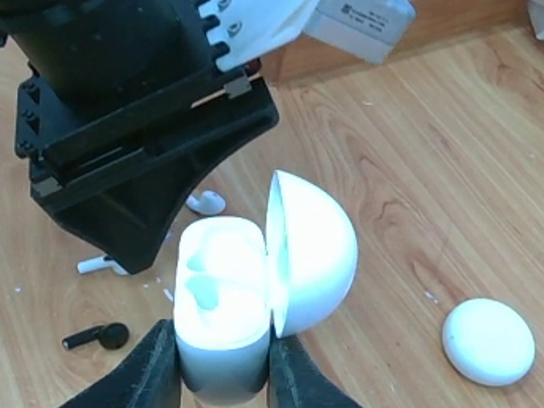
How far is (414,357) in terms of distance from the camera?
0.332m

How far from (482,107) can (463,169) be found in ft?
0.244

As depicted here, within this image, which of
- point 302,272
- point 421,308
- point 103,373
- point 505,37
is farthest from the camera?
point 505,37

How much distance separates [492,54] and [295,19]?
1.183 feet

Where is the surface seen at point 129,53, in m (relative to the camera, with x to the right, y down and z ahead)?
(-0.049, -0.052, 0.217)

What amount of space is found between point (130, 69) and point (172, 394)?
0.136 metres

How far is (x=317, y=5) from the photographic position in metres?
0.222

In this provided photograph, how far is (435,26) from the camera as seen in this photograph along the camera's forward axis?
20.03 inches

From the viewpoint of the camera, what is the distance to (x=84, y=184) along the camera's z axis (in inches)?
9.28

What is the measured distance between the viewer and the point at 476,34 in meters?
0.546

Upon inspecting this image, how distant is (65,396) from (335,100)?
0.280 meters

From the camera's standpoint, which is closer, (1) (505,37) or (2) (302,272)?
(2) (302,272)

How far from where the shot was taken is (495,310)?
338 mm

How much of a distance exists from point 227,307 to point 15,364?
0.206m

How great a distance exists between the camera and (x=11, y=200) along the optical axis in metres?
0.351

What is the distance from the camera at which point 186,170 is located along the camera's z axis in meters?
0.260

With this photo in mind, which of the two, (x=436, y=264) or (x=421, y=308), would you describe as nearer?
(x=421, y=308)

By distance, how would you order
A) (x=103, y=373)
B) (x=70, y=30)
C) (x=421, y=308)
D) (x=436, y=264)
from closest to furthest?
(x=70, y=30) → (x=103, y=373) → (x=421, y=308) → (x=436, y=264)

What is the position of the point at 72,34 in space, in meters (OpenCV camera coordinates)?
(-0.065, -0.055, 0.204)

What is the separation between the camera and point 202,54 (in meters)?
0.222

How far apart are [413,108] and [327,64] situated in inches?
2.82

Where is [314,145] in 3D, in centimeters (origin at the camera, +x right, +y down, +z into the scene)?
(2.9, -3.9, 42.5)

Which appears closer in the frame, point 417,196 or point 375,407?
point 375,407
